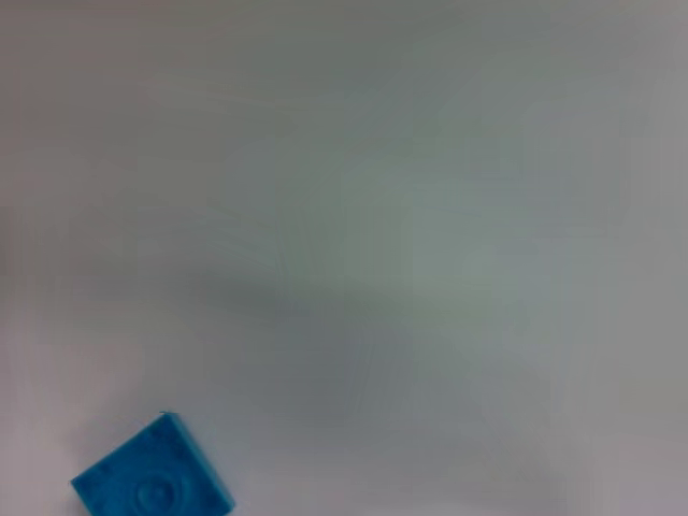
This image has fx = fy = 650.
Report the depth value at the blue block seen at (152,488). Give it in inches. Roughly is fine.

Depth: 7 inches.

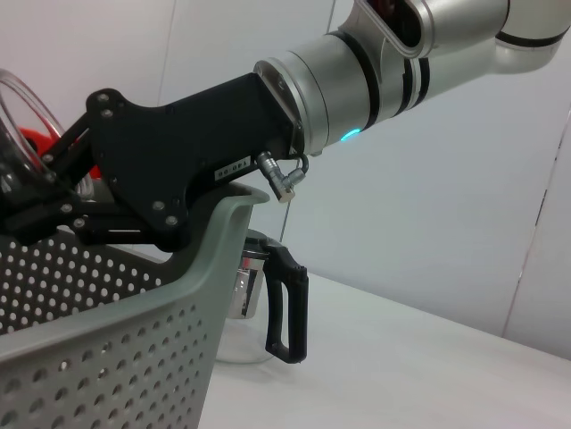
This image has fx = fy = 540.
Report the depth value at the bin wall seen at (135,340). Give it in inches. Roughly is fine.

Depth: 8 inches.

